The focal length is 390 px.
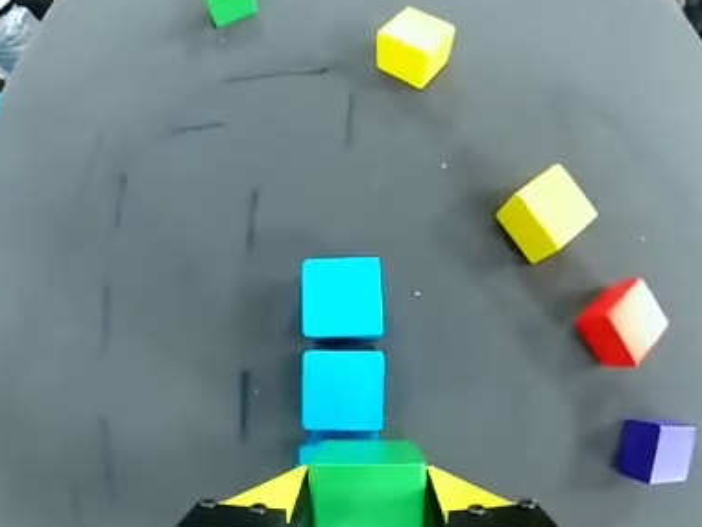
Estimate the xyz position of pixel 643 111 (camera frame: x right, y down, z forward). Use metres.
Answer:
(0.200, -0.117, 0.201)

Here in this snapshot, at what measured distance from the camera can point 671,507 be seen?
5.39 inches

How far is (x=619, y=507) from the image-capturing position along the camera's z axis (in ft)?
0.464

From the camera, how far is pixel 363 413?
0.441ft

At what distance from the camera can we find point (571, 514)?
0.144 m

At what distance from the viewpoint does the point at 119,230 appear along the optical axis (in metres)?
0.191

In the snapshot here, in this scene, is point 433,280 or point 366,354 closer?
point 366,354

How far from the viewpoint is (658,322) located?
0.451 ft

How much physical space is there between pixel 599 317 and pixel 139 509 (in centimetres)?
24.9

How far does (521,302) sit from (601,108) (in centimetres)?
14.9

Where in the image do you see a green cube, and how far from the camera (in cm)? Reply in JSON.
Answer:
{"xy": [370, 511], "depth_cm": 8.3}

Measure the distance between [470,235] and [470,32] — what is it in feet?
0.479

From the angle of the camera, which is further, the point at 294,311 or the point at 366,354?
the point at 294,311

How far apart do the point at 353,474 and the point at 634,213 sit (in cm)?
20.8

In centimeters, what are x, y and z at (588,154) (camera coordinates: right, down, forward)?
(13.6, -6.9, 19.1)

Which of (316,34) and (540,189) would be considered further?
(316,34)

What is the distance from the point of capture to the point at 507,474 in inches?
5.99

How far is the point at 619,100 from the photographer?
202 mm
